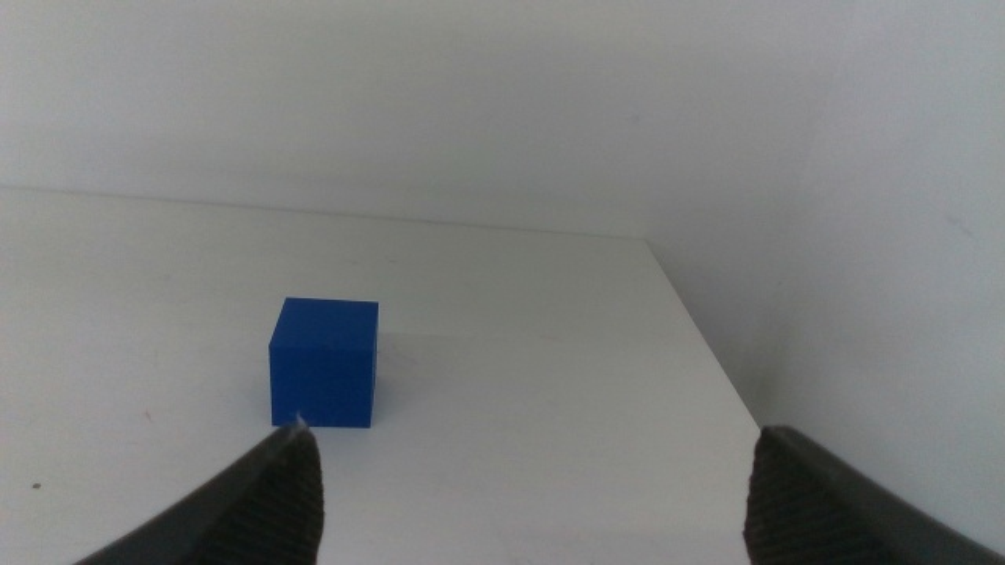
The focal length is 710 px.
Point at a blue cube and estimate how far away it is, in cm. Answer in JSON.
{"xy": [322, 346], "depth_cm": 36.2}
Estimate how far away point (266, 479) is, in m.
0.095
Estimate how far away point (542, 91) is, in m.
0.604
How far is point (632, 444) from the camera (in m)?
0.399
